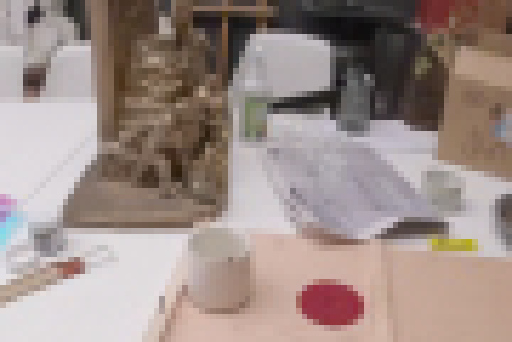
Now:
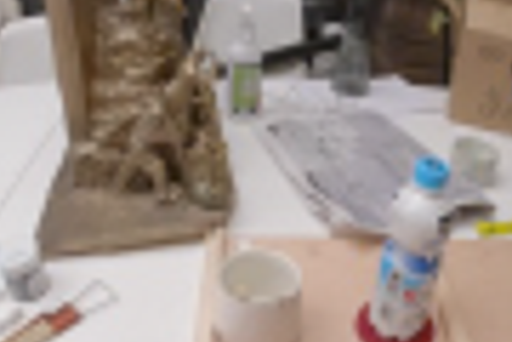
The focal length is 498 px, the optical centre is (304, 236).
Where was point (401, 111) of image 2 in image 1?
[393, 148]
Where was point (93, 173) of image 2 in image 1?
[115, 168]
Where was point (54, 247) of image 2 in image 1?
[74, 218]
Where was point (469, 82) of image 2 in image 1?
[455, 125]
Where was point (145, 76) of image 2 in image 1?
[165, 95]
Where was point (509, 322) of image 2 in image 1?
[435, 313]
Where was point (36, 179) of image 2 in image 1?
[71, 172]
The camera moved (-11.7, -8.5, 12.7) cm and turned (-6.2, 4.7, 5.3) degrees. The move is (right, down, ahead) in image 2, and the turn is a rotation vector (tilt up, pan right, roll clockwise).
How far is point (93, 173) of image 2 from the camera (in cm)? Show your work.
Same point in image 1: (115, 168)
Lens distortion: too large to triangulate
Estimated depth: about 67.1 cm
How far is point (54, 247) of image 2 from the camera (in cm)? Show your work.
Same point in image 1: (74, 218)
Lens distortion: too large to triangulate
Estimated depth: about 58.6 cm
